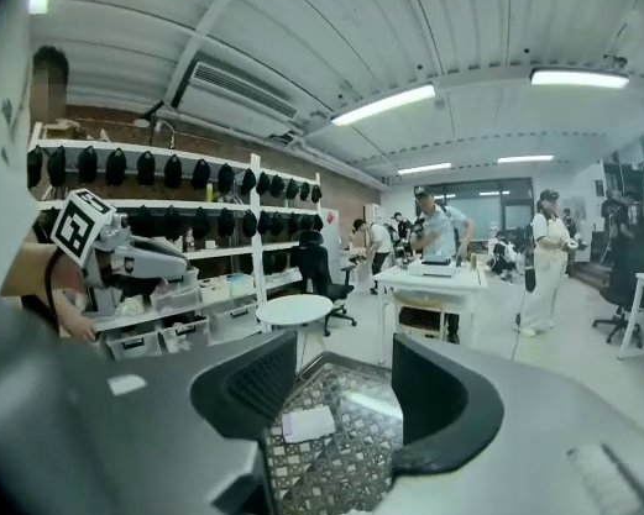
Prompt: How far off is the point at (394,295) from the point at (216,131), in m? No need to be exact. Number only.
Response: 2.7

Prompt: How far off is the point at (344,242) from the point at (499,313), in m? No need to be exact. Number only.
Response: 3.1

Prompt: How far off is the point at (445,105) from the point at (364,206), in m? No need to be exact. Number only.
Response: 3.1

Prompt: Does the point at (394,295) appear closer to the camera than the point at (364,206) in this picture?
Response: yes

